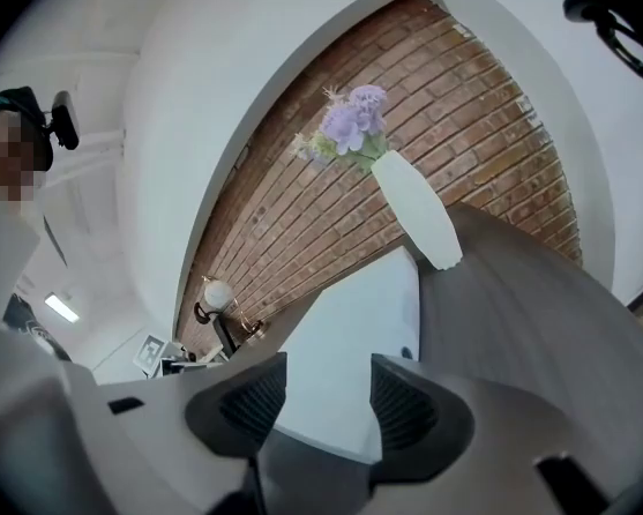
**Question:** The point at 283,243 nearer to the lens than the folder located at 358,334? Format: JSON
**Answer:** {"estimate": false}

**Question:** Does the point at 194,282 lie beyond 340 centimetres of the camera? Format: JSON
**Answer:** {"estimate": false}

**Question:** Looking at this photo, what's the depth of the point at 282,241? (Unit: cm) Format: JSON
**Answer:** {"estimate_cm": 81.4}

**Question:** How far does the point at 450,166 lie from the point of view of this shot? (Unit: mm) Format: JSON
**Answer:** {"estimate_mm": 443}

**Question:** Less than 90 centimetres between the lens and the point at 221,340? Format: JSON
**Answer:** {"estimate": false}

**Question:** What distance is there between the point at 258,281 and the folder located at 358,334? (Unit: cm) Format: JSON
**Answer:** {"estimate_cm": 91.5}

